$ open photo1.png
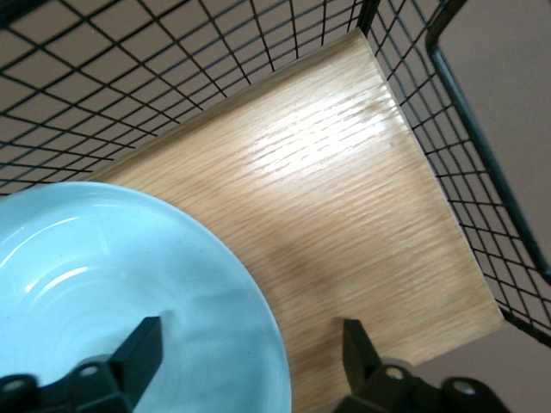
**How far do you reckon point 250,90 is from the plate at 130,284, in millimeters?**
~108 millimetres

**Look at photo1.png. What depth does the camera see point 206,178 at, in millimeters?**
Around 158 millimetres.

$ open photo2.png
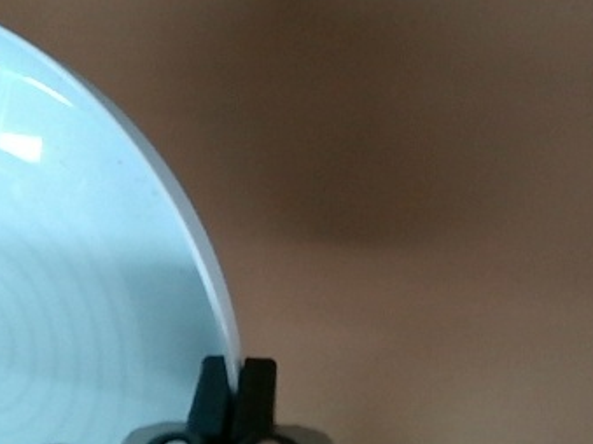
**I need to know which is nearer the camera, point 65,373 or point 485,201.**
Point 65,373 is closer.

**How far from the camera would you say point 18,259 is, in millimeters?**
Depth: 187 millimetres.

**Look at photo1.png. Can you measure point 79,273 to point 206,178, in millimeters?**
The distance is about 77 millimetres.

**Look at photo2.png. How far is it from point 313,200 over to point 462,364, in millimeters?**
Somewhere around 183 millimetres.

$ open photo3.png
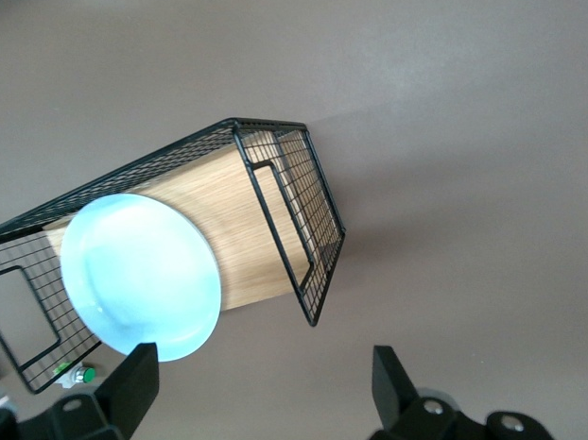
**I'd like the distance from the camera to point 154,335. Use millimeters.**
Roughly 407 millimetres from the viewpoint.

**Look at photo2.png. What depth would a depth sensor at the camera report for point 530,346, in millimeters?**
527 millimetres.

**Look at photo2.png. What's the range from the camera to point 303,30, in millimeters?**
Its depth is about 424 millimetres.

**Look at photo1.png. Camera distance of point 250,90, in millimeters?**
155 millimetres or so.

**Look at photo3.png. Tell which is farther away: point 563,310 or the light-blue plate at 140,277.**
Farther: point 563,310

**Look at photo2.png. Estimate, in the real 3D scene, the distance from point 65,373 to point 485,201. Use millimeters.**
It comes to 339 millimetres.

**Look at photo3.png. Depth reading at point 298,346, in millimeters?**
558 millimetres or so.

